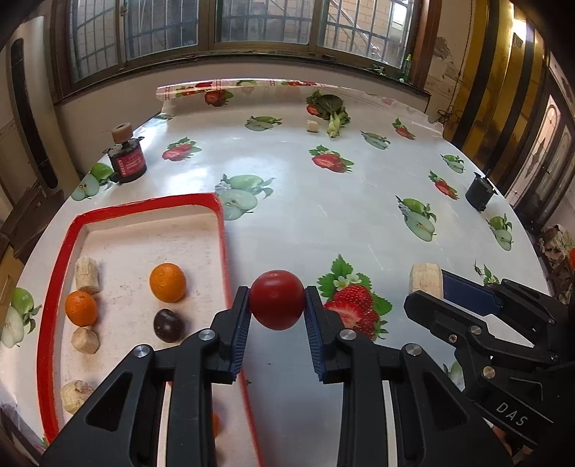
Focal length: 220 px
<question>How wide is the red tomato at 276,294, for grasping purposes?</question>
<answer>Maybe 2.9 centimetres.</answer>
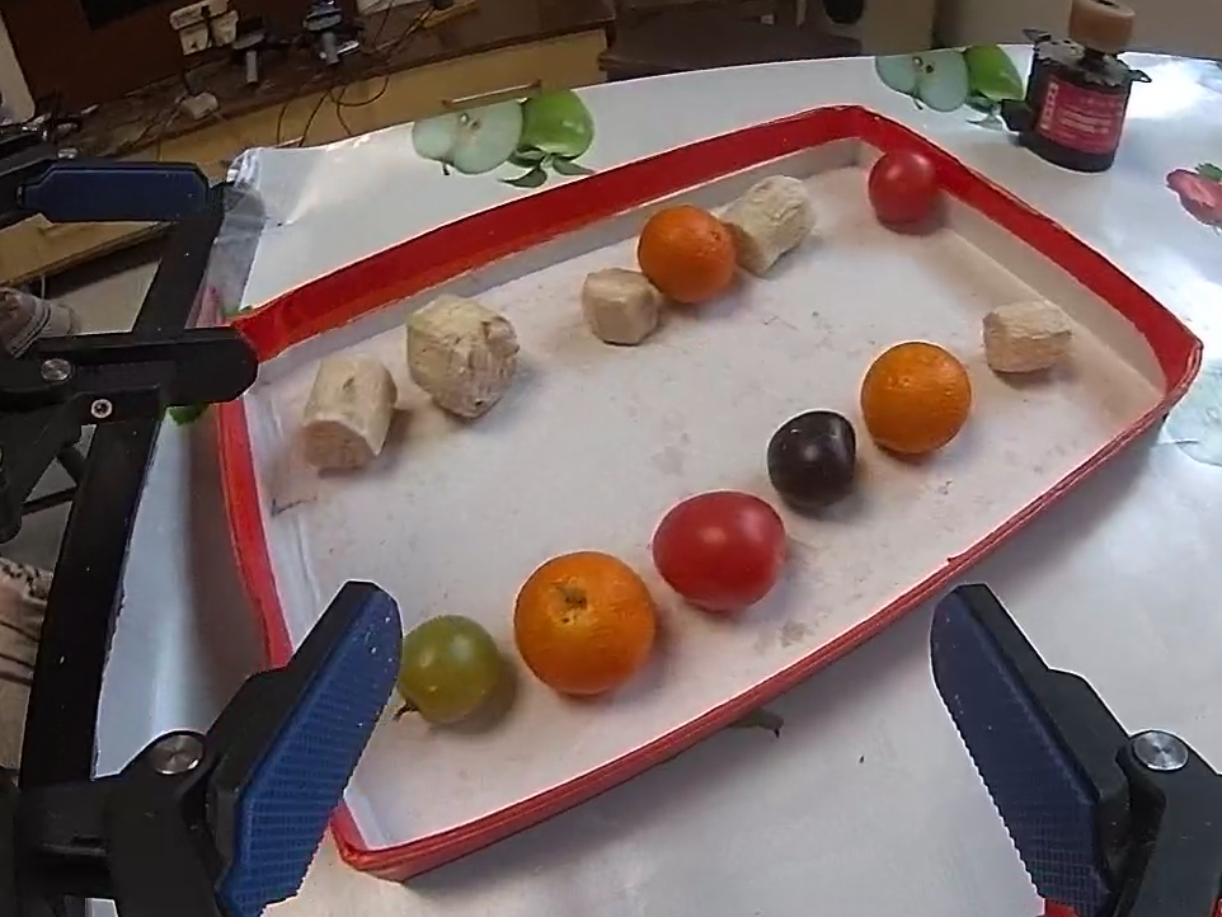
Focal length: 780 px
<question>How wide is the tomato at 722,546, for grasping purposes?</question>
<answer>Maybe 3.2 centimetres.</answer>
